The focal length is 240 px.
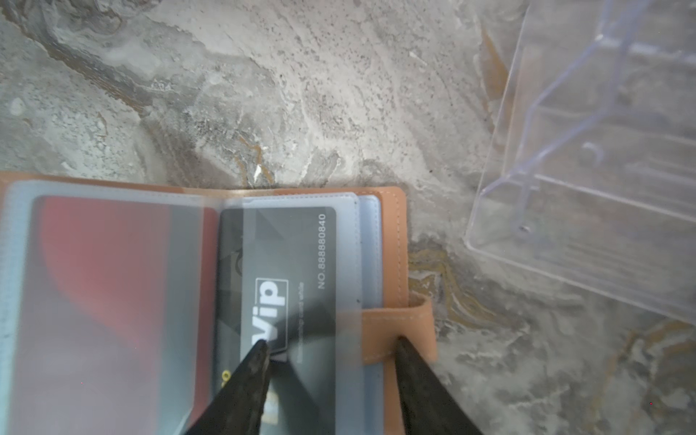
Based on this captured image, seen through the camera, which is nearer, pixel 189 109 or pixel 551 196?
pixel 551 196

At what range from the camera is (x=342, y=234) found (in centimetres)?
9.6

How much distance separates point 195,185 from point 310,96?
71 millimetres

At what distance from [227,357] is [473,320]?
0.333ft

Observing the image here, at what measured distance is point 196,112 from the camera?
0.127 meters

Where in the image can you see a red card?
(106,256)

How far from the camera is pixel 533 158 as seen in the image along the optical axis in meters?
0.101

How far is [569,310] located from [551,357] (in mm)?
19

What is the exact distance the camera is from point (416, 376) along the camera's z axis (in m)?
0.075

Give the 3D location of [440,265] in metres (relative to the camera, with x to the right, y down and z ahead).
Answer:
(0.045, 0.020, 0.103)

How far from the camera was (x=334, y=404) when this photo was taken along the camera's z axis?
89 millimetres

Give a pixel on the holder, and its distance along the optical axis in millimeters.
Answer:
(394,232), 102 millimeters

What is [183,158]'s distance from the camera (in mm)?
125

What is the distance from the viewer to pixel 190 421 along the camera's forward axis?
9.1 centimetres

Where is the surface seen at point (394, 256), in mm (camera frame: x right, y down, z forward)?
(25, 16, 100)

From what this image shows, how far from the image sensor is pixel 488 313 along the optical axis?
9.9 cm

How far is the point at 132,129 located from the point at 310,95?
99 mm

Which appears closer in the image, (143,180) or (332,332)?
(332,332)
